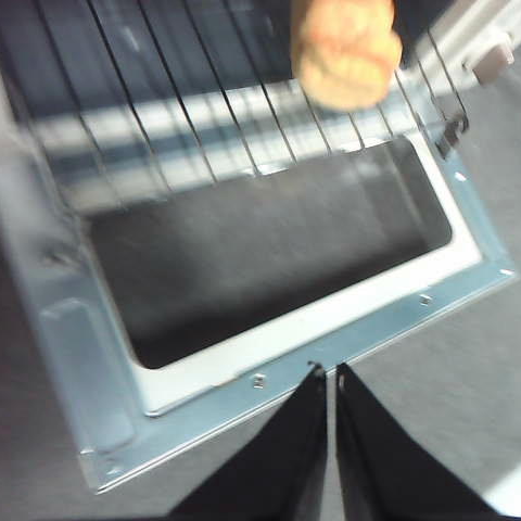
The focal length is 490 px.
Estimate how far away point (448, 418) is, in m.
0.351
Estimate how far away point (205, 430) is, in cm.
24.2
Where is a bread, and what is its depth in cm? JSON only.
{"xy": [346, 49], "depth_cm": 26.6}
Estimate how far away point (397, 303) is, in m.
0.312
